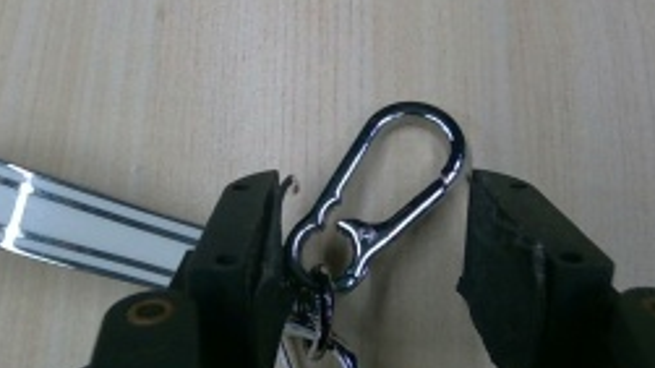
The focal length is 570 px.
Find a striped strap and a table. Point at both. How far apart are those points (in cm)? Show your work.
Striped strap: pixel (24, 212), depth ≈ 11.1 cm
Table: pixel (624, 30), depth ≈ 12.1 cm
Gap across the image ≈ 12.9 cm
Depth gap = 12.1 - 11.1 = 1.0 cm
Straight-line distance = √(gap across the image² + depth gap²) = √(12.9² + 1.0²) = 12.9 cm
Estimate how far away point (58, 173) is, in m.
0.13
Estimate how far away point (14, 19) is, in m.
0.14
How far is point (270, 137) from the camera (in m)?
0.13
